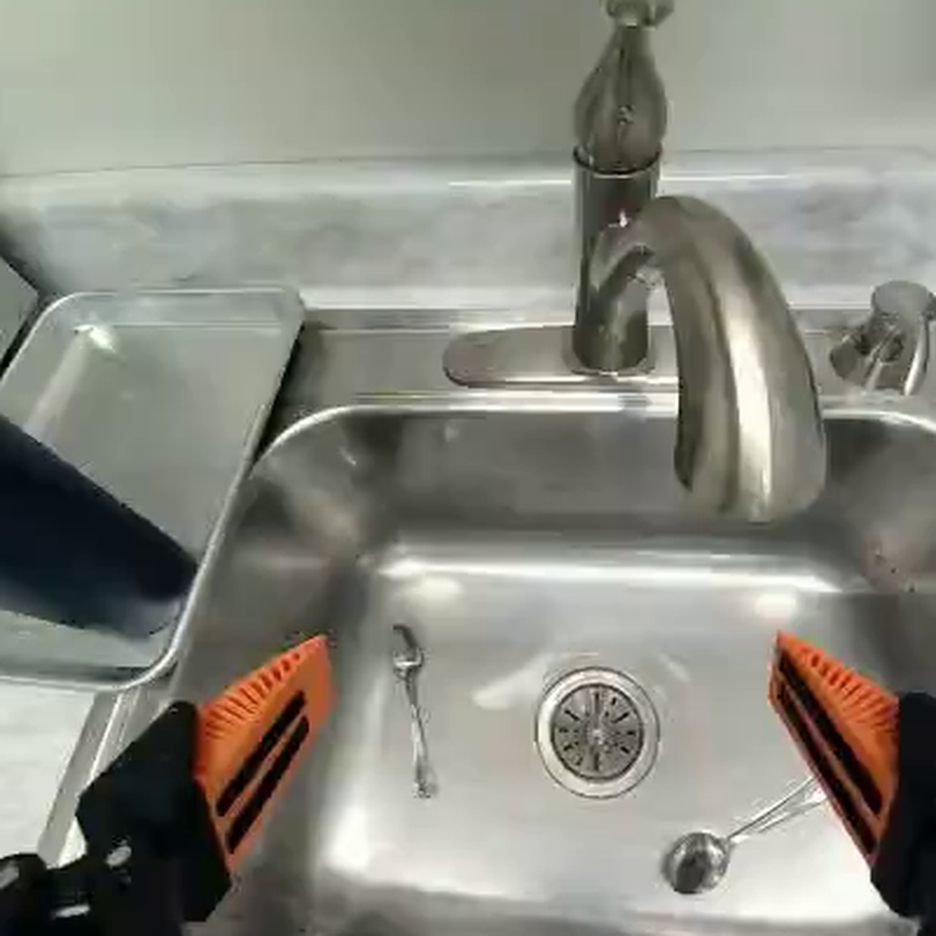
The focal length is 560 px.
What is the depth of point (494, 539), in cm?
57.2
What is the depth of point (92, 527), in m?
0.30
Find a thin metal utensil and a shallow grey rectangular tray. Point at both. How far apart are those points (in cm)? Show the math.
Thin metal utensil: at (698, 859), depth ~ 46.7 cm
Shallow grey rectangular tray: at (146, 387), depth ~ 46.5 cm
Gap across the image ~ 60.7 cm
Depth gap = 46.7 - 46.5 = 0.2 cm
Straight-line distance = sqrt(gap across the image**2 + depth gap**2) = sqrt(60.7**2 + 0.2**2) = 60.7 cm
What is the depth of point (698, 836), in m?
0.48
